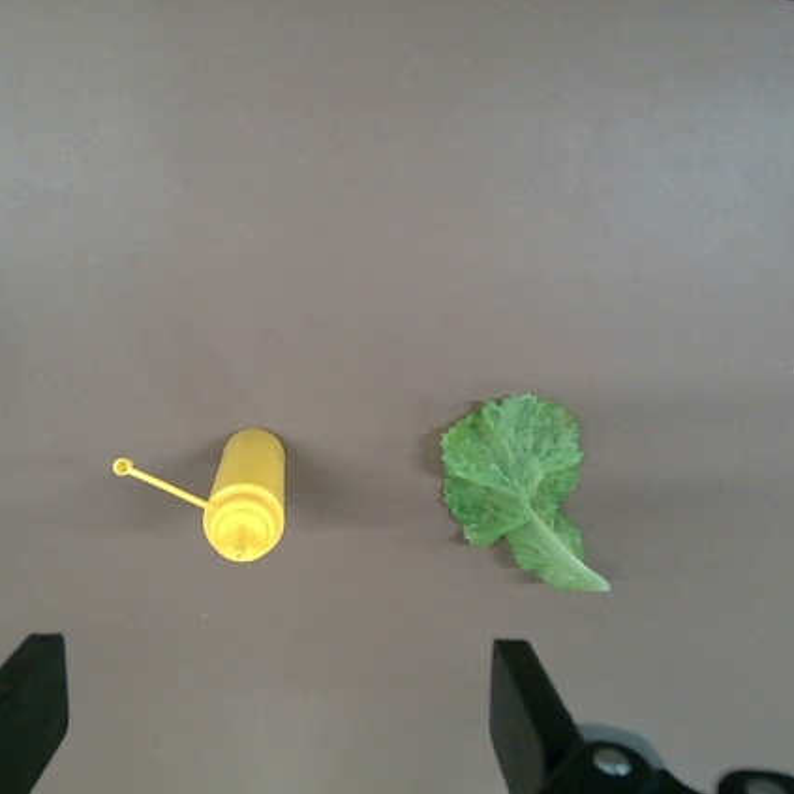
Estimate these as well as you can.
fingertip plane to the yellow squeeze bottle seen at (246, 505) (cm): 24.7
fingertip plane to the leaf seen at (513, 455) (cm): 38.3
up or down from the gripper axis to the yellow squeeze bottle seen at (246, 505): down
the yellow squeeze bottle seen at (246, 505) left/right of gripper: left
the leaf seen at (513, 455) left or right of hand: right
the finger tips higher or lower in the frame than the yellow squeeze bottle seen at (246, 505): lower
